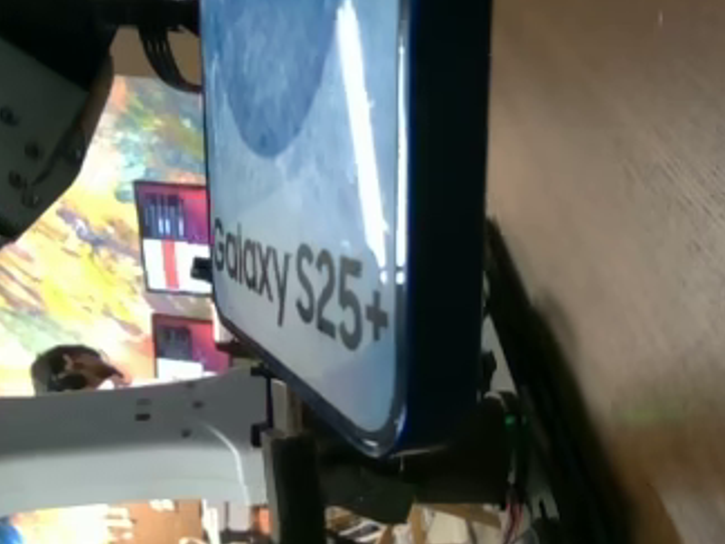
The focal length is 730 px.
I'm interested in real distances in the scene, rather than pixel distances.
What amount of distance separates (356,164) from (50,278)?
3.131m

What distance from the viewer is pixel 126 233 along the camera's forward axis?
281.0 cm

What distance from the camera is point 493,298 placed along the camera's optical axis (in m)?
0.497

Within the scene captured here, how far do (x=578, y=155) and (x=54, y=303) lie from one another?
9.644ft

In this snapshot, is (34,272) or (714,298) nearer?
(714,298)

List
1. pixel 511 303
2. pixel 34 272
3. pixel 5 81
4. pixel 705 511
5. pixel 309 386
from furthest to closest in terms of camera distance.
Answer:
pixel 34 272
pixel 511 303
pixel 705 511
pixel 5 81
pixel 309 386

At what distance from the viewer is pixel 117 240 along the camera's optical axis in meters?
2.822

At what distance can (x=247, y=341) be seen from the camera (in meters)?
0.107

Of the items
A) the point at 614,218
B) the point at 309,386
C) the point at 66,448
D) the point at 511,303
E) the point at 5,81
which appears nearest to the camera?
the point at 309,386

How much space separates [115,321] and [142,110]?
0.982 metres

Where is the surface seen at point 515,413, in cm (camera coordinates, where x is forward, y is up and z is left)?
(41.7, -8.1, -8.7)

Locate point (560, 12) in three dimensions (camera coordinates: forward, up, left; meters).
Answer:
(0.459, 0.157, -0.120)

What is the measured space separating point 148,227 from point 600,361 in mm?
2308

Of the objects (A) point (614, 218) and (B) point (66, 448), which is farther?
(A) point (614, 218)

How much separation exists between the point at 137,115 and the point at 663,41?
2412 mm

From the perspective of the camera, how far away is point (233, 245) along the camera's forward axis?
0.360ft

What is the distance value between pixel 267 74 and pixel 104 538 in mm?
3978

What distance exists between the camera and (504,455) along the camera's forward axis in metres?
0.407

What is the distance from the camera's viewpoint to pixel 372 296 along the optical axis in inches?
2.55

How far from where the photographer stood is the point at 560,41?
457 millimetres

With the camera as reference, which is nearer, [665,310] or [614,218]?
[665,310]

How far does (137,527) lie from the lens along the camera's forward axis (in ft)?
11.471

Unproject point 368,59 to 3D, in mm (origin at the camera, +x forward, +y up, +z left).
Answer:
(63, 18, 0)
